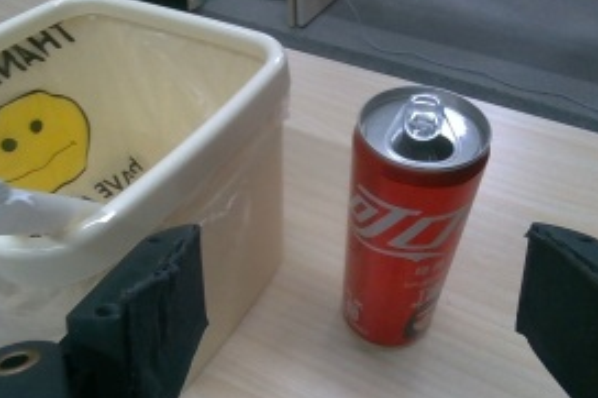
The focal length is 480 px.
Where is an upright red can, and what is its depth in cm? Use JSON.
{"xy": [416, 218], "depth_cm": 19.7}
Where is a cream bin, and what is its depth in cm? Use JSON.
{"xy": [183, 86], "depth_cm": 28.6}
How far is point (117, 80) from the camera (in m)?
0.306
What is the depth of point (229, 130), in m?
0.195
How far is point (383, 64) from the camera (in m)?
1.681
